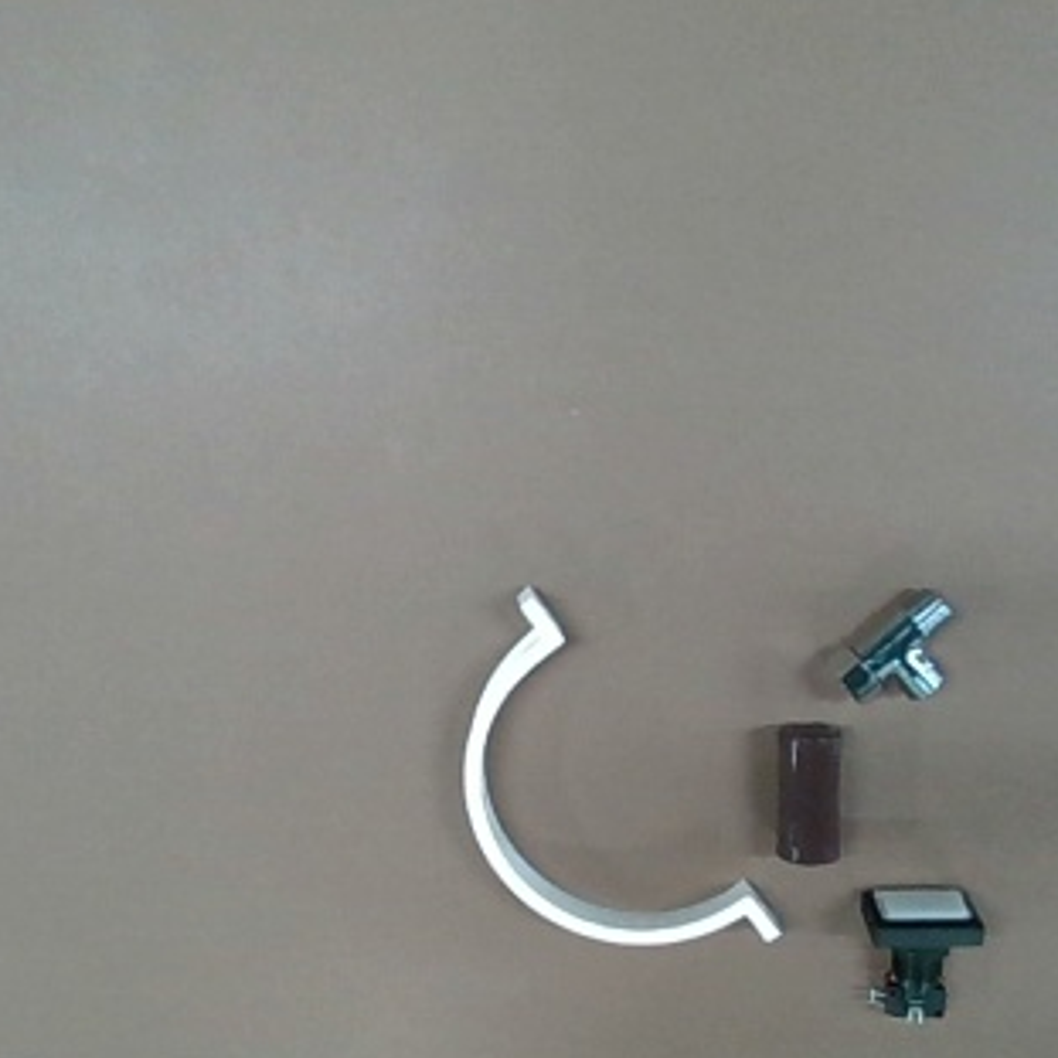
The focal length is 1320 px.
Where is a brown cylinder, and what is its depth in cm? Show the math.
Pixel: (811, 746)
Opposite edges: (809, 722), (809, 862)
Apparent size = 862 - 722 = 140 px
Physical size: about 6.4 cm
Depth = focal length * physical size / apparent size = 1320 * 6.4 / 140 = 60.3 cm
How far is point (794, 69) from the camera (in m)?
0.57
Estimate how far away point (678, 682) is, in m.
0.62
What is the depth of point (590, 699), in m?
0.62
